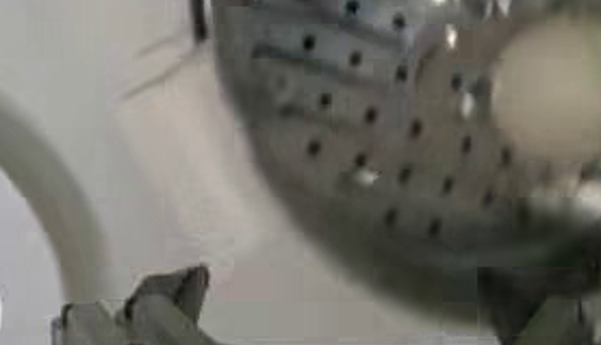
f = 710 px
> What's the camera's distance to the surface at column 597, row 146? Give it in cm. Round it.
34
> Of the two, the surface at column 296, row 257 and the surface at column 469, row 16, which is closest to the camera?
surface at column 469, row 16
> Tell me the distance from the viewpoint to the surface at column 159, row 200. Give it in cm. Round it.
48
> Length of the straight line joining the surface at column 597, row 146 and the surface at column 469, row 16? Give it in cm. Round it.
9
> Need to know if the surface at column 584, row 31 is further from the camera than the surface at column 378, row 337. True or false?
False.
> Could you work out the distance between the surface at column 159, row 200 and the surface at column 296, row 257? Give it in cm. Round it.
11
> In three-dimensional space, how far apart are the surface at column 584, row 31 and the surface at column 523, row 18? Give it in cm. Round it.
4
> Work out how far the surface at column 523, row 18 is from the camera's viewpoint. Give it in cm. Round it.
35
